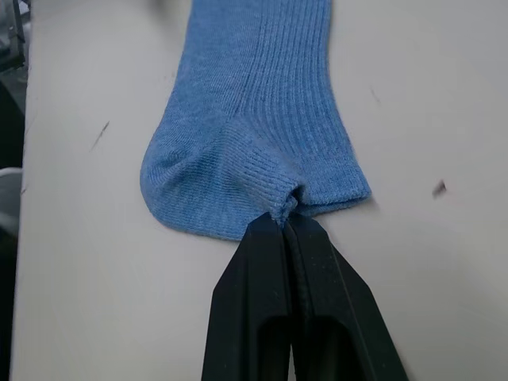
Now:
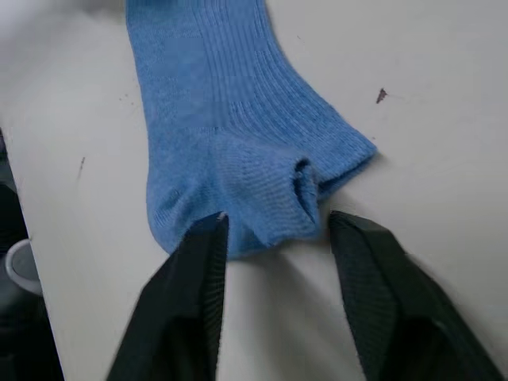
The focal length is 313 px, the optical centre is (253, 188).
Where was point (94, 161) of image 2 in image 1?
[116, 131]
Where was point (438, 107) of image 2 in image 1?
[495, 224]
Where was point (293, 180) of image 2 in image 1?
moved
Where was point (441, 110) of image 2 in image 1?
[497, 229]
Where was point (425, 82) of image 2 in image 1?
[489, 192]
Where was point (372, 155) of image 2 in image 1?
moved
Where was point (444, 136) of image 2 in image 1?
[492, 257]
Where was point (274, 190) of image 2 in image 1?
moved
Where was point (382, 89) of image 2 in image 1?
[442, 182]
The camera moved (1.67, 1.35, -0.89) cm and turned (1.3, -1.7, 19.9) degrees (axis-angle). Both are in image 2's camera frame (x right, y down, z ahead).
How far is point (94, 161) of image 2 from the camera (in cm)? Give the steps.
In image 1: (116, 131)
Lens distortion: small
Corrected for the turn = (116, 131) rotated by (-1.3, 1.7, -19.9) degrees = (117, 186)
Shift in y = 186 − 161 = 25 px
Pixels from centre = 186 − 188 = -2 px
Depth = (focal length × move down − pixels from centre × move ahead) / shift = (313 × 1.35 − (-2) × (-0.89)) / 25 = (422.55 − 1.78) / 25 = 420.77 / 25 = 16.8 cm
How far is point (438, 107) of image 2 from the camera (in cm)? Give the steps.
In image 1: (495, 224)
Lens distortion: small
Corrected for the turn = (495, 224) rotated by (-1.3, 1.7, -19.9) degrees = (509, 144)
Shift in x = 509 − 438 = 71 px
Pixels from centre = 509 − 253 = 256 px
Depth = (focal length × move right − pixels from centre × move ahead) / shift = (313 × 1.67 − 256 × (-0.89)) / 71 = (522.71 − (-227.84)) / 71 = 750.55 / 71 = 10.6 cm
